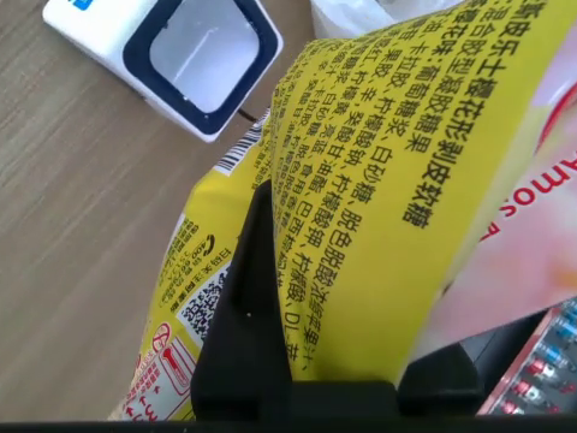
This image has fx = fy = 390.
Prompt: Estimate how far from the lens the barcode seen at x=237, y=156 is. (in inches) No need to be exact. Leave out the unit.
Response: 5

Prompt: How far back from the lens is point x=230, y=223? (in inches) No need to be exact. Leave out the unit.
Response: 5

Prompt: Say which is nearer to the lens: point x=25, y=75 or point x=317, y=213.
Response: point x=317, y=213

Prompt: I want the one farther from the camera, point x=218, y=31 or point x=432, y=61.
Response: point x=218, y=31

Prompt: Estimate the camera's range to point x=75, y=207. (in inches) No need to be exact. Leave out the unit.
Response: 12

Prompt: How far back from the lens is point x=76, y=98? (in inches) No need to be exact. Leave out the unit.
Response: 10

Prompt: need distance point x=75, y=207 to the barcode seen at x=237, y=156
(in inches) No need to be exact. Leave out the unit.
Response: 9

